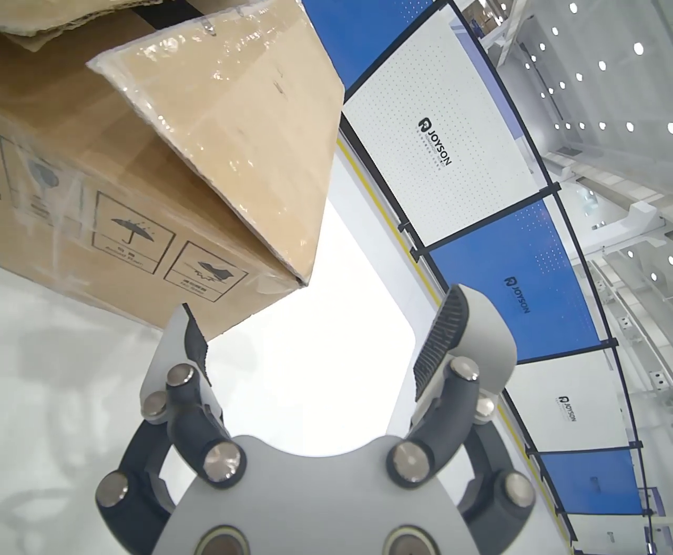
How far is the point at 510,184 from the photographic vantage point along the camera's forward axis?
1.92 metres

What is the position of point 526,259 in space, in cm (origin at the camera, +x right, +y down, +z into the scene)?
(176.6, -21.4, 213.3)

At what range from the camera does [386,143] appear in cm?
215.2

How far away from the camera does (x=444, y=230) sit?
2327 mm

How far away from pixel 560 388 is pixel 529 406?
424mm

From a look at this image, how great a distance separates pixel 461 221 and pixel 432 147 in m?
0.69

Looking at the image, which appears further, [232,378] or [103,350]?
[232,378]

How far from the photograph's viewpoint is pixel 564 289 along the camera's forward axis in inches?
82.58

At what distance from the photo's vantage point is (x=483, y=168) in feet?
6.38

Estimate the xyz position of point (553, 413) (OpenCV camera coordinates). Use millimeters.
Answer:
(2493, 1393, 2615)

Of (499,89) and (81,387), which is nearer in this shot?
(81,387)

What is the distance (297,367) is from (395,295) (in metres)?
1.68

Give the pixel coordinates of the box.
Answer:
(173, 158)

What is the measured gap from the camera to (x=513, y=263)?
7.208 ft

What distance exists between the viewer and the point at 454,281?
252.0 cm

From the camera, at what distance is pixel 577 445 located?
103.96 inches

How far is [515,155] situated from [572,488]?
13.353 ft

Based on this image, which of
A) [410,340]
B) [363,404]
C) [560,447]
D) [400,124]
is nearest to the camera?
[363,404]
